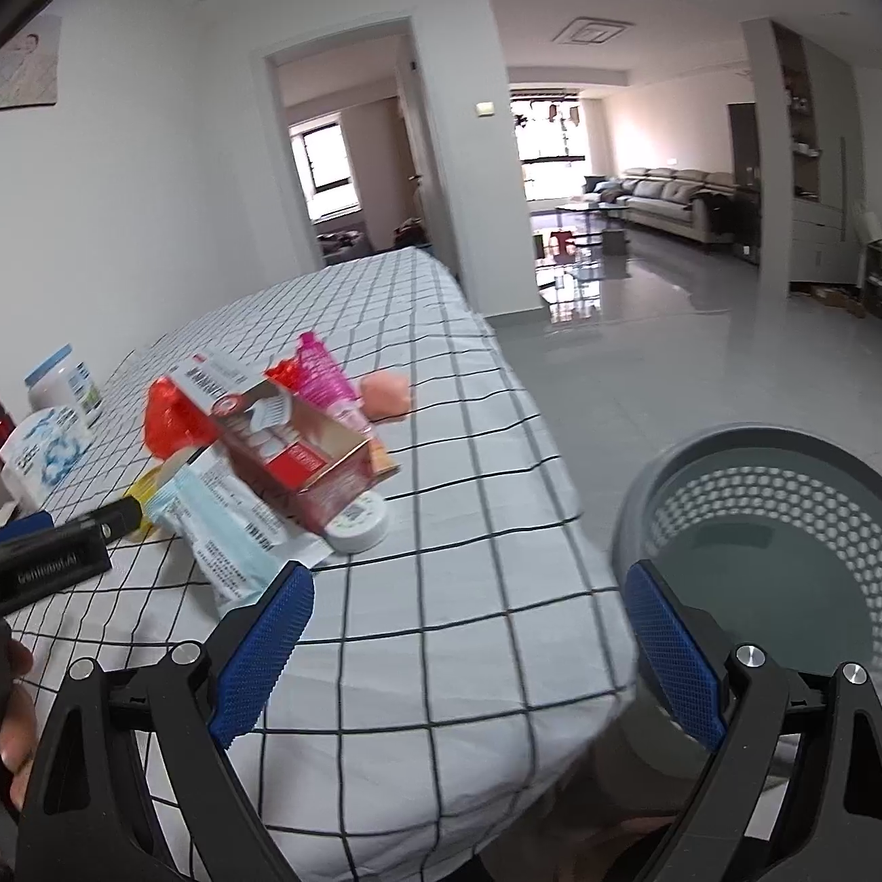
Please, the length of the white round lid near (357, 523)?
3.9 centimeters
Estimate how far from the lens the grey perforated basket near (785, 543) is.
30.3 centimeters
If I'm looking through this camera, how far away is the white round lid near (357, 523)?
22.2 centimeters
